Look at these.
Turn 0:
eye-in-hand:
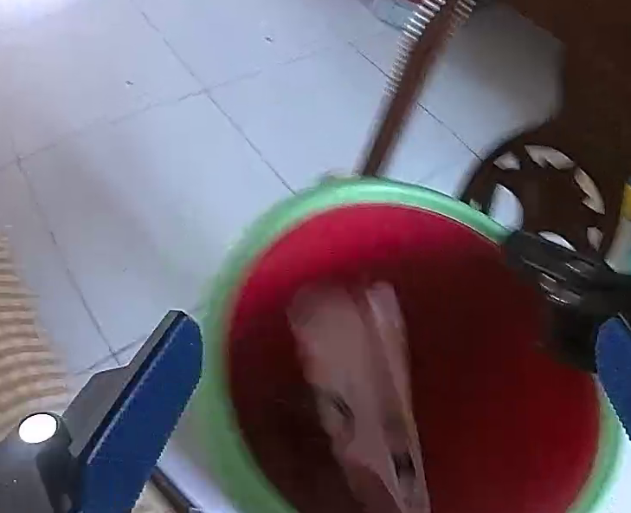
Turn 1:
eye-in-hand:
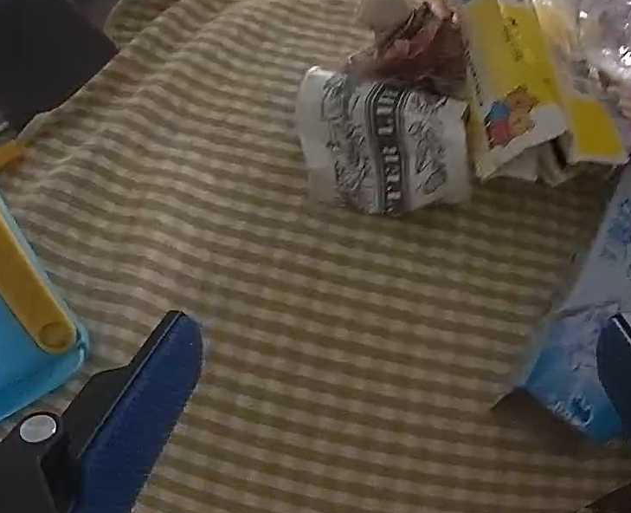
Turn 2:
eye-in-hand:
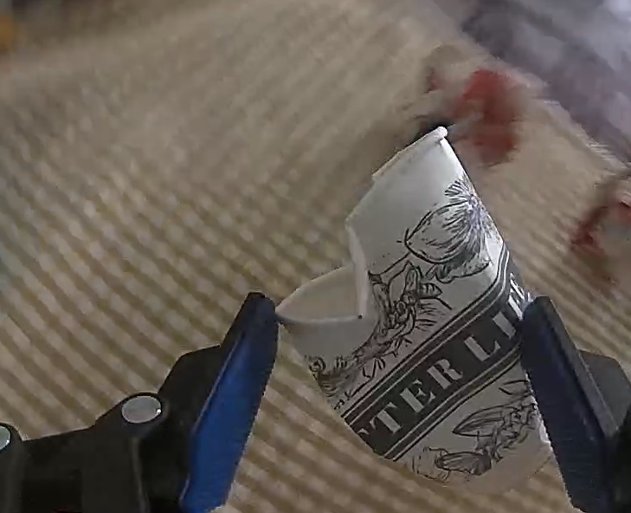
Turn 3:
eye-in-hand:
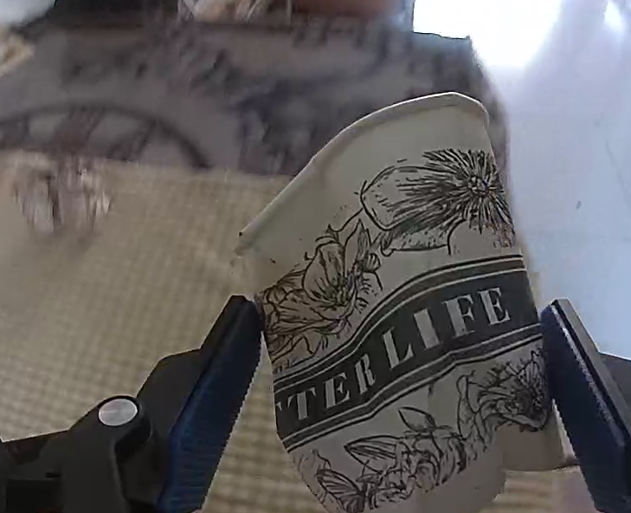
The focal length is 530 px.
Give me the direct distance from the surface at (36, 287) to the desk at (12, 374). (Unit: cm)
about 8.2cm

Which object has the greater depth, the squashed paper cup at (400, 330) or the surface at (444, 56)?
the surface at (444, 56)

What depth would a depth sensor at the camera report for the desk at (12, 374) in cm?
about 35.7cm

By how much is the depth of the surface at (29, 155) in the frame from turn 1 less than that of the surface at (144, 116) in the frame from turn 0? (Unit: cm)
113.0cm

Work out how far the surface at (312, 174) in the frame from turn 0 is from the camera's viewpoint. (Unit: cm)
about 139.5cm

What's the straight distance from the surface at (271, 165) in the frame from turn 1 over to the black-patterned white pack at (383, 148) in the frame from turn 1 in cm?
about 6.2cm

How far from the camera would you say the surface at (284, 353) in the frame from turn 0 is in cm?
about 34.2cm

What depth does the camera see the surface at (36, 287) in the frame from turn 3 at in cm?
about 40.9cm

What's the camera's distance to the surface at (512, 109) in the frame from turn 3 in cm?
about 182.1cm

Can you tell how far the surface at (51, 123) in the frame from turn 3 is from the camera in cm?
about 56.1cm

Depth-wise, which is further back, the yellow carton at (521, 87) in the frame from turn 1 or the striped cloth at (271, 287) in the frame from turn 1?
the striped cloth

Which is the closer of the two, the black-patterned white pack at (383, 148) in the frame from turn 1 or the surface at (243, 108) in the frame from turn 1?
the black-patterned white pack at (383, 148) in the frame from turn 1

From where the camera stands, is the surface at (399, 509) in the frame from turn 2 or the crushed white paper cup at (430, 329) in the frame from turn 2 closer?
the crushed white paper cup at (430, 329) in the frame from turn 2

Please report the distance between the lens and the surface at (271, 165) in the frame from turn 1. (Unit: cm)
about 26.9cm

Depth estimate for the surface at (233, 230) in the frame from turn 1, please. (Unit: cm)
about 25.4cm

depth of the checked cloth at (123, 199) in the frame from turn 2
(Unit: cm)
about 21.6cm

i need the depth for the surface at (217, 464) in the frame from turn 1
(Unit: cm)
about 20.7cm

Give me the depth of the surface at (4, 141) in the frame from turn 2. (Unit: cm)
about 20.6cm

